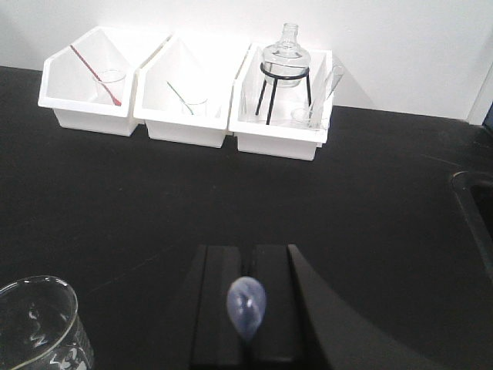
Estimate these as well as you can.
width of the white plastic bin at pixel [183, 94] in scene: 149 millimeters
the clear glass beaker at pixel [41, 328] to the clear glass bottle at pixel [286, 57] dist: 473 millimeters
